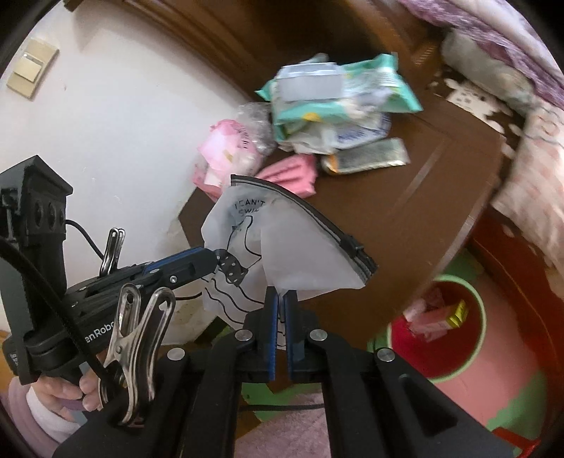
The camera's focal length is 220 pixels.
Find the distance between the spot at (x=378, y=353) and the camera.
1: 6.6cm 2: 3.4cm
1
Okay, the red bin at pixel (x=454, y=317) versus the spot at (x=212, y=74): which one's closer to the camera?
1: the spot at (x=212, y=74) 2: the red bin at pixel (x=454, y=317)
1
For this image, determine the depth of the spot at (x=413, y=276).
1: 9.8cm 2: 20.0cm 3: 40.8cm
2
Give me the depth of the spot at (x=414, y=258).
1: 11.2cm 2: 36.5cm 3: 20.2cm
3
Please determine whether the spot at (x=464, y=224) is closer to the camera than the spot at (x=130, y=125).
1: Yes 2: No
1
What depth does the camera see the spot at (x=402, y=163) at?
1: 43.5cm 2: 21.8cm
2
